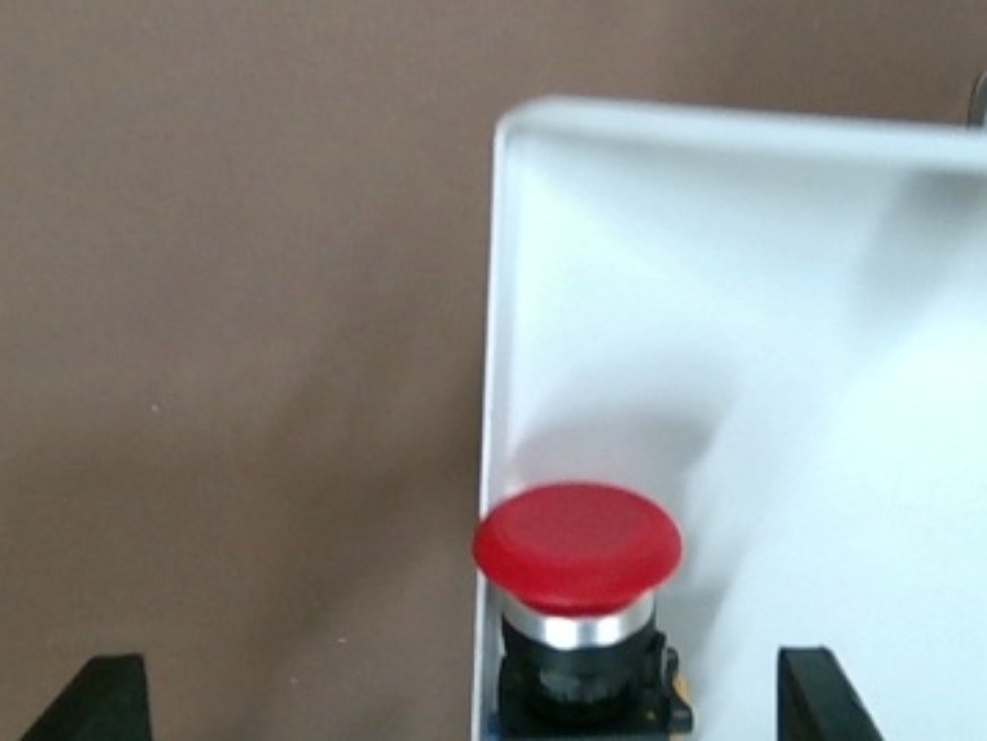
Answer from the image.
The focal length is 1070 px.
For the fingers to line up with the red-capped button, the hand should shift 2 cm right.
Along the gripper's pointing direction, the red-capped button lies ahead of the fingertips by 4 cm.
